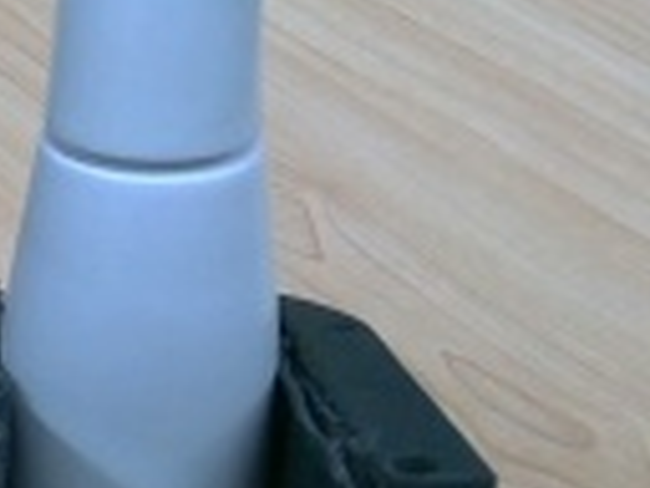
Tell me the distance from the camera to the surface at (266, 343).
0.091 metres
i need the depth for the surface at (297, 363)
0.096 metres
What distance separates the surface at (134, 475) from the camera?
0.086 metres
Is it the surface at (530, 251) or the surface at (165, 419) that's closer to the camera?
The surface at (165, 419)
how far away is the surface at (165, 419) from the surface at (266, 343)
0.011 metres
